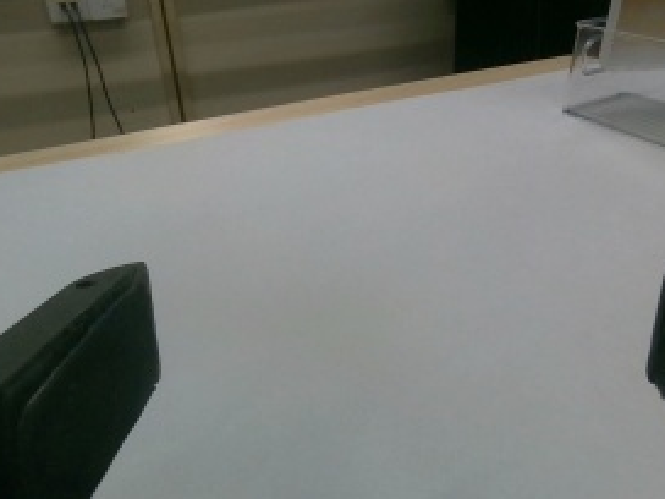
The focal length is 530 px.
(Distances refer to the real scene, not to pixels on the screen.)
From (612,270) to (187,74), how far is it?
1402mm

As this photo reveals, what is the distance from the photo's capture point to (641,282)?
25.3cm

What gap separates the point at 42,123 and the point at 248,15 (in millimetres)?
602

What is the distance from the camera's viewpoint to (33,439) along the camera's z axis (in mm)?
62

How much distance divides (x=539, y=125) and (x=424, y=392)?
304mm

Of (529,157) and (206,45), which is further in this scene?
(206,45)

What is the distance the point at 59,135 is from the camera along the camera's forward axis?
1360mm

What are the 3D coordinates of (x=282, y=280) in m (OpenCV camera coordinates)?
(-0.024, 0.015, 0.264)

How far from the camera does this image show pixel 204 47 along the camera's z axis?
57.14 inches

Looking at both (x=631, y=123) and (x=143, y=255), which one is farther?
(x=631, y=123)

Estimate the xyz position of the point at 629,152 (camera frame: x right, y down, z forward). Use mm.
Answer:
(218, -71, 381)

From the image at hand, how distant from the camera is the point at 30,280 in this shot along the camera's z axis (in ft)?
0.881

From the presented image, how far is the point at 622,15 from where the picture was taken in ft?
1.328

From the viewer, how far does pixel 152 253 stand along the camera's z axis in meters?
0.286

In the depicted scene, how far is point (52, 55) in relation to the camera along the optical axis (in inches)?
49.95

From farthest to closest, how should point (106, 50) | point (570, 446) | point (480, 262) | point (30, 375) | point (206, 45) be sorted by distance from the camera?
point (206, 45) → point (106, 50) → point (480, 262) → point (570, 446) → point (30, 375)

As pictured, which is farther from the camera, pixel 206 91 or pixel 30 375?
pixel 206 91

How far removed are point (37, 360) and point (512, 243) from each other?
257 millimetres

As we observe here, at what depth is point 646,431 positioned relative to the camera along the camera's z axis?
183 mm

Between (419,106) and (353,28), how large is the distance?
130.1cm

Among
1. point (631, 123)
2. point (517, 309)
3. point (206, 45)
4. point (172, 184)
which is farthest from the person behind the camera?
point (206, 45)

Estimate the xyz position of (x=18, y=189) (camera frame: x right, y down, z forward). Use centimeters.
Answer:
(-20.4, -3.9, 35.0)

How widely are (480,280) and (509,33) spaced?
1233 mm
